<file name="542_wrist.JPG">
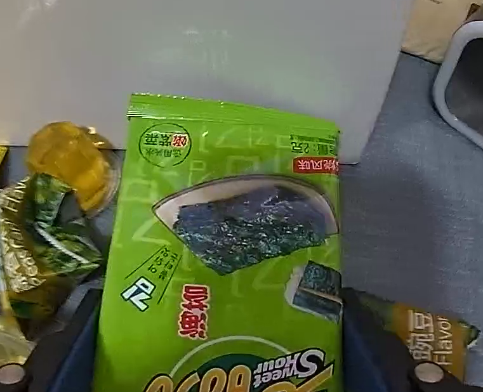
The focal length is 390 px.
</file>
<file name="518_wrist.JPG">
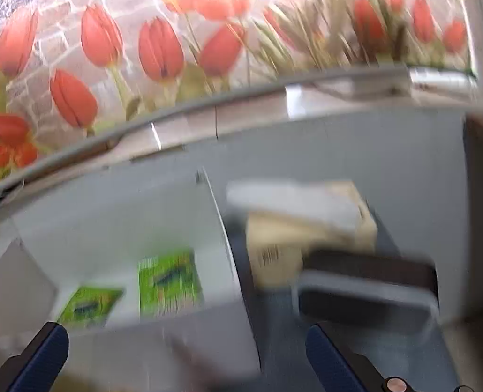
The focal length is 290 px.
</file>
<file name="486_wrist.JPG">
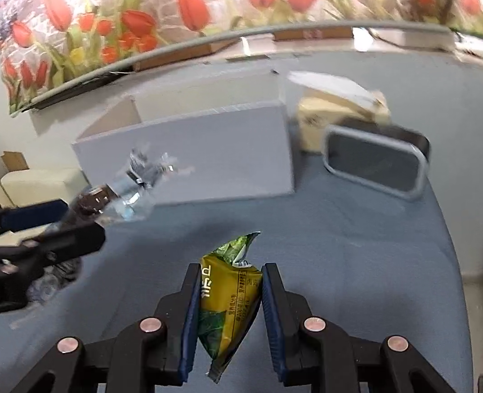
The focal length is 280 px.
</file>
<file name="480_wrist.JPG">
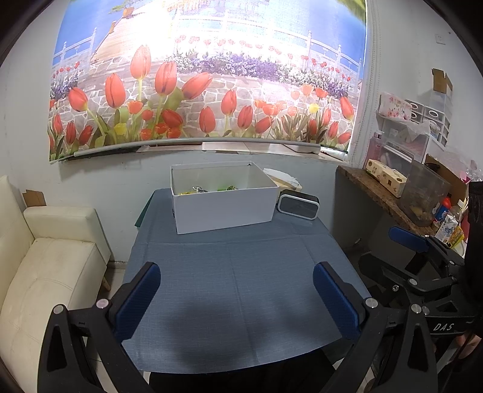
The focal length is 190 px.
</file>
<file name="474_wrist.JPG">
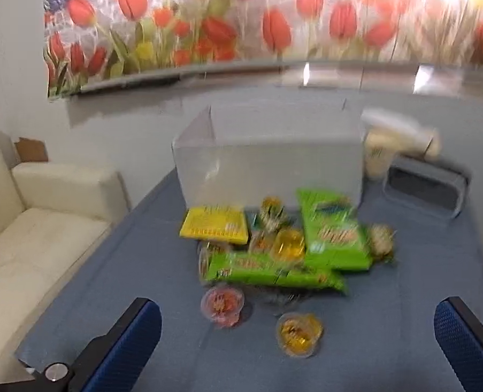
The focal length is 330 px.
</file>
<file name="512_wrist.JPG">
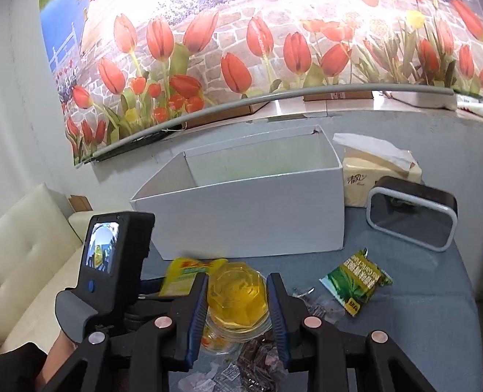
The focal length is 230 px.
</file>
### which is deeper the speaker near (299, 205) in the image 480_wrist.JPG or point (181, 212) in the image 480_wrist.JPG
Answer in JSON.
{"result": "speaker near (299, 205) in the image 480_wrist.JPG"}

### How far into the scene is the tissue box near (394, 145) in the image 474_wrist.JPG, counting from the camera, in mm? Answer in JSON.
{"result_mm": 512}

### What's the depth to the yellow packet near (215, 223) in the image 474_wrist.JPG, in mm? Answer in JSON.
{"result_mm": 450}

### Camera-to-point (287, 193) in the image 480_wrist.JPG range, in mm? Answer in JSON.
{"result_mm": 594}

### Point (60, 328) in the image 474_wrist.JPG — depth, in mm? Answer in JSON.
{"result_mm": 366}

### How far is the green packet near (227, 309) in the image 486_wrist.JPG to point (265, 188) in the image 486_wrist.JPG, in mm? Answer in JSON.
{"result_mm": 249}

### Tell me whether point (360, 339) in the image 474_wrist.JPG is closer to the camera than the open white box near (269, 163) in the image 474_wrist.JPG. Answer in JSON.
{"result": true}

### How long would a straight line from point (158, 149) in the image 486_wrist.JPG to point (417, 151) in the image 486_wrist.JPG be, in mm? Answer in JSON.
{"result_mm": 299}

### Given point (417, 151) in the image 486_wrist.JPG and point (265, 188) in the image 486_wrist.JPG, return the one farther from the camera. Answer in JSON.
{"result": "point (265, 188) in the image 486_wrist.JPG"}

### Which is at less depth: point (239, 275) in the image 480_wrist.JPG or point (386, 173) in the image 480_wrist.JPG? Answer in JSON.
{"result": "point (239, 275) in the image 480_wrist.JPG"}

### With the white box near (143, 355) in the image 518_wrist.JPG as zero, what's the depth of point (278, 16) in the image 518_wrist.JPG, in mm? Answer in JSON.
{"result_mm": 175}

